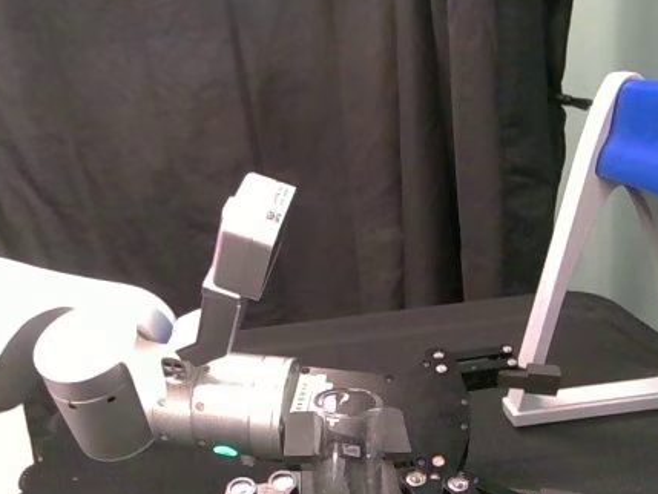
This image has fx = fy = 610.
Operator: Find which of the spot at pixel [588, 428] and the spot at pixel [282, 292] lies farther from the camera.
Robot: The spot at pixel [282, 292]
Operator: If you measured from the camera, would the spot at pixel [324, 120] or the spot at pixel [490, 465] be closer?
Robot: The spot at pixel [490, 465]
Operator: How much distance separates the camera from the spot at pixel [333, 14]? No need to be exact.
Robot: 106 cm
